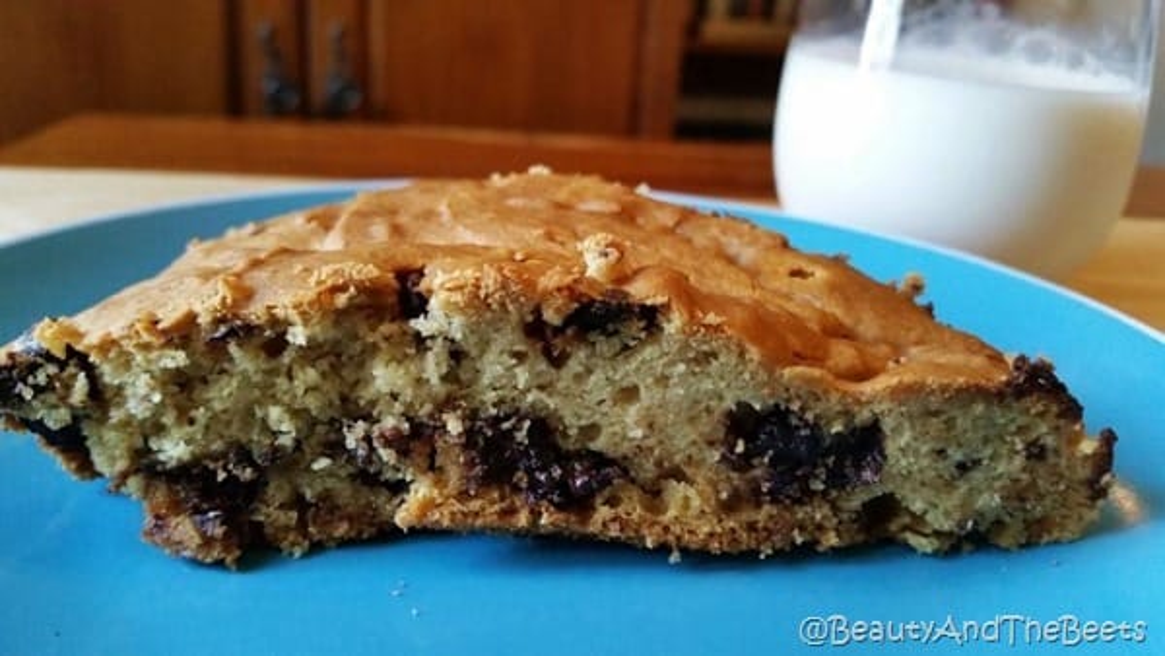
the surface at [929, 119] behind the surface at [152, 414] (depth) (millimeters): 201
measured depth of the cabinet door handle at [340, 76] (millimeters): 1859
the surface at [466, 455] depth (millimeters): 713
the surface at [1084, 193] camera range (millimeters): 922
